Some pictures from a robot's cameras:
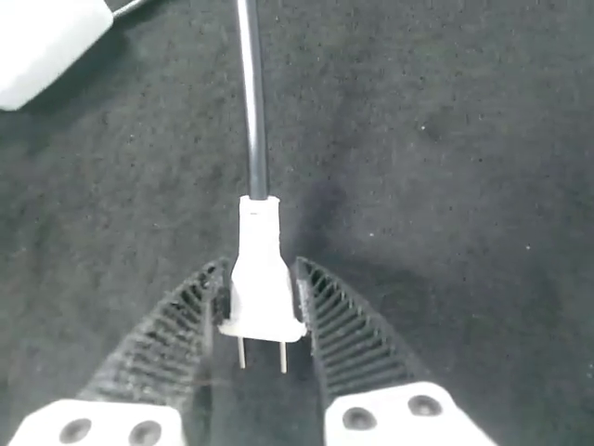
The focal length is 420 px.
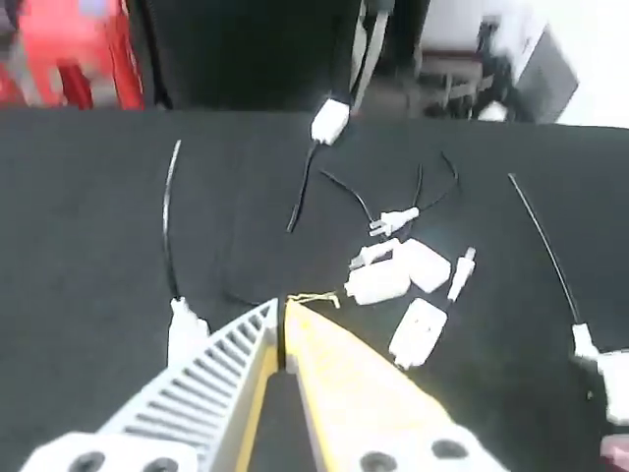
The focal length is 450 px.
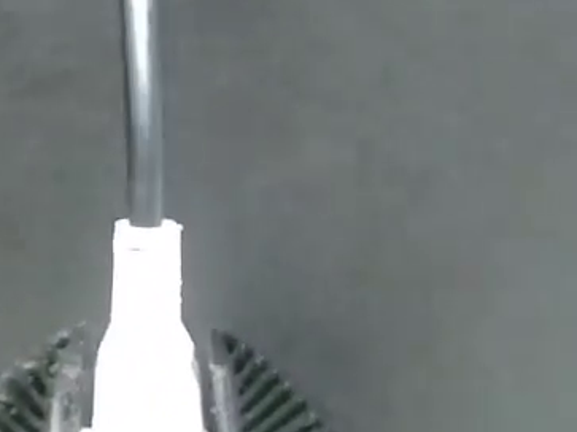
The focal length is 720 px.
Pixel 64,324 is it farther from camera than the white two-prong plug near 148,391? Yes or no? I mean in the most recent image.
yes
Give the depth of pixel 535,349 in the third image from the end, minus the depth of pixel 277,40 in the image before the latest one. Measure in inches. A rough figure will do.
-23 in
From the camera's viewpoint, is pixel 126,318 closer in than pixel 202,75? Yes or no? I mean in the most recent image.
yes
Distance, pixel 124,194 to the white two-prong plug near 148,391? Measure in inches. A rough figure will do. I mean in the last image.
4 in
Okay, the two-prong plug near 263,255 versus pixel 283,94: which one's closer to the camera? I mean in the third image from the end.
the two-prong plug near 263,255
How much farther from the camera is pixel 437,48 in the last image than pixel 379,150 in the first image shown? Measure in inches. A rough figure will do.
4 in
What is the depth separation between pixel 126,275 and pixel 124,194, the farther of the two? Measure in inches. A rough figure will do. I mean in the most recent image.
4 in
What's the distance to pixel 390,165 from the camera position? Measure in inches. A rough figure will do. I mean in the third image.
10 in
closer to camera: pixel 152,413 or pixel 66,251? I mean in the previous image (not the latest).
pixel 152,413
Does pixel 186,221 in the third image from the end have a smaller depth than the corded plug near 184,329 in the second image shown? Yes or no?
yes
